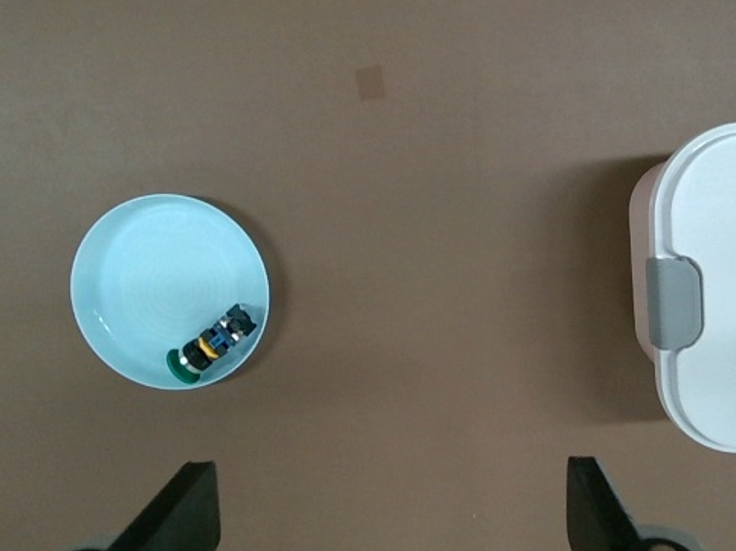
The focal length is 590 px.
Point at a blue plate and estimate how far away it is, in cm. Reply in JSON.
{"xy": [162, 263], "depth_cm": 55.9}
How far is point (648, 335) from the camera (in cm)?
43.0
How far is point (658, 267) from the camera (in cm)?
40.5
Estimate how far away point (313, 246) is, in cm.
55.9
